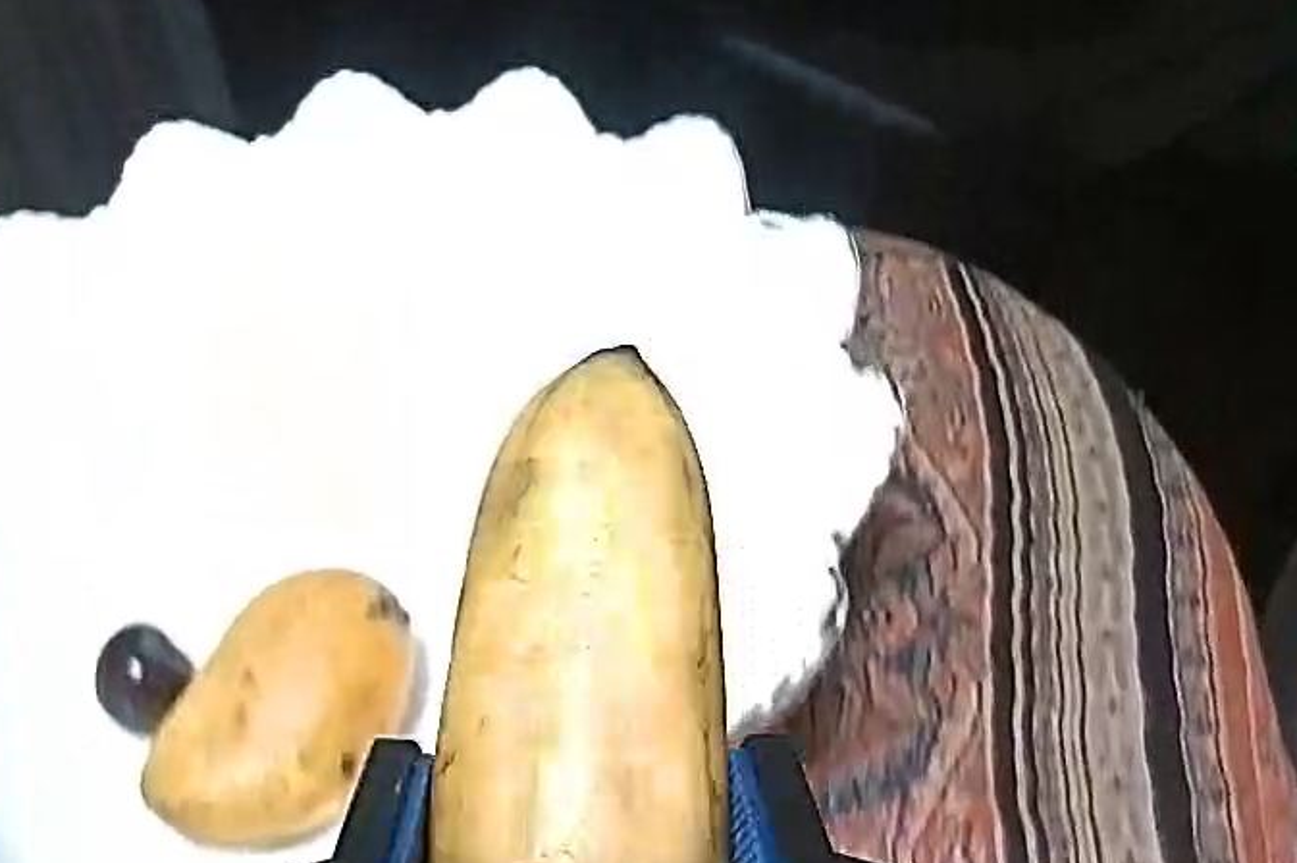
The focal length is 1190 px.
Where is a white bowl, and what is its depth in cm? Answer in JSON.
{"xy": [232, 378], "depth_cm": 36.3}
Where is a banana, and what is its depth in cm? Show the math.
Location: (584, 717)
Edges: (428, 840), (725, 840)
Span in pixels = 725 - 428 = 297 px
Actual span ≈ 2.7 cm
Distance from the camera = focal length * actual span / span in pixels = 1190 * 2.7 / 297 = 10.8 cm
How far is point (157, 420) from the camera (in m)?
0.350
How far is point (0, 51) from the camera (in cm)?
55.0
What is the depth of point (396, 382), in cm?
36.7
